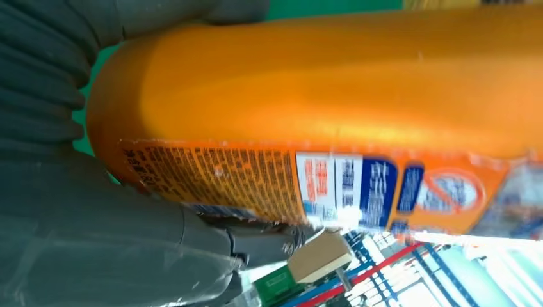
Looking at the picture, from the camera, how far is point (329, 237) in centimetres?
110.3

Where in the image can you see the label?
(255, 182)
